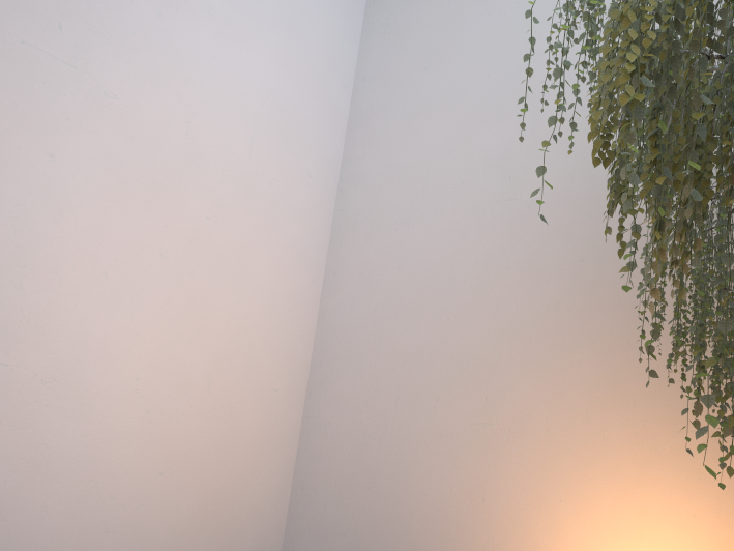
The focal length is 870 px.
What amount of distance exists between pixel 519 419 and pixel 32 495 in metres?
1.50

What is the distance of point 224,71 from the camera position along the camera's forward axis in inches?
133

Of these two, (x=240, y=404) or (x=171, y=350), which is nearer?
(x=171, y=350)

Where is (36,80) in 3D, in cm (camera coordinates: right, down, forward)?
(-89, -54, 279)

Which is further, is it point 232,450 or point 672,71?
point 232,450

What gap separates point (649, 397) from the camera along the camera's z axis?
288 cm

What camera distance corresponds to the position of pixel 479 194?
3.50m

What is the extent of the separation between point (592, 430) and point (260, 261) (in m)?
1.42

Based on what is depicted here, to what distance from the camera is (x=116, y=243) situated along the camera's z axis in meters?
2.98

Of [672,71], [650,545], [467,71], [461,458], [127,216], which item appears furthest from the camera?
[467,71]

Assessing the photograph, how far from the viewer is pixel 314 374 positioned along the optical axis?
3703mm

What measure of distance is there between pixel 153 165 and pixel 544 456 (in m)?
1.63

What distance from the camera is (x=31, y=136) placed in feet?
9.08

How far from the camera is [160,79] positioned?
3145 mm

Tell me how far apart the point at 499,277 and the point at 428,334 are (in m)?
0.36

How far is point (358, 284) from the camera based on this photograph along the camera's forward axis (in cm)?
370

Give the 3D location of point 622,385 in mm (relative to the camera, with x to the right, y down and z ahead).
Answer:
(890, 387, 2952)

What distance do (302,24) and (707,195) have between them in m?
2.49

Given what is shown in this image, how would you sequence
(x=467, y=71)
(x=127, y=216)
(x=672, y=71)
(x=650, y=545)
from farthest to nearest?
(x=467, y=71) → (x=127, y=216) → (x=650, y=545) → (x=672, y=71)

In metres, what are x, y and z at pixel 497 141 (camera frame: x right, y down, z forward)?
(0.51, -0.54, 3.52)

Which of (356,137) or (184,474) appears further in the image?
(356,137)

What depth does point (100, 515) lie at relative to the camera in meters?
2.90

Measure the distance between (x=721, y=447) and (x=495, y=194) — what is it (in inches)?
60.1
